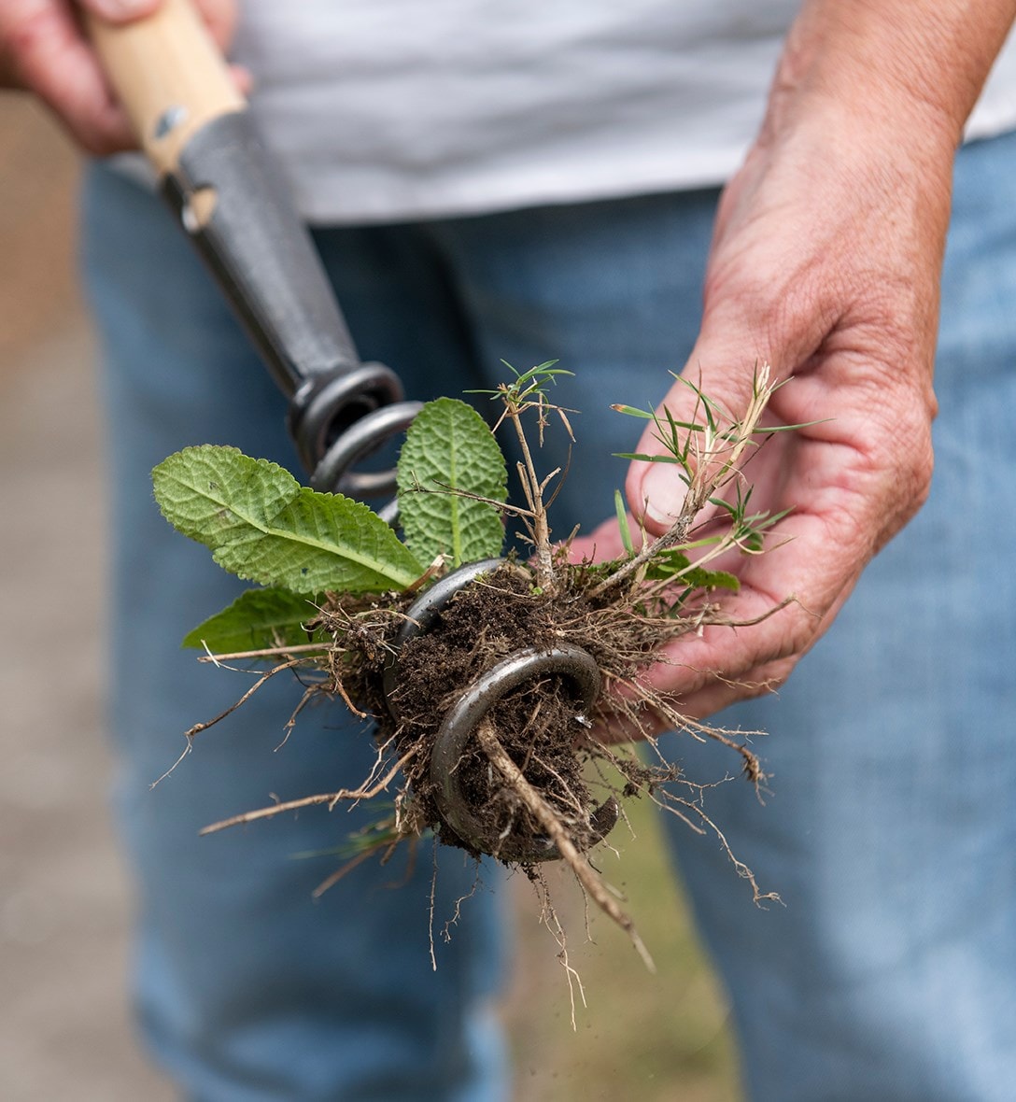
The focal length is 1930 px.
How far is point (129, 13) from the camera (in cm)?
56.3
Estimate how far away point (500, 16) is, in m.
0.588
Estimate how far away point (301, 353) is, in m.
0.522
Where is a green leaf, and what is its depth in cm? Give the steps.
Position in the image: (277, 526)
Endpoints: (152, 473), (415, 579)
Span in pixels = √((415 - 152)² + (579 - 473)²) = 284 px
Physical span ≈ 7.0 cm
Distance = focal length · physical span / span in pixels = 1930 · 7.0 / 284 = 47.6 cm
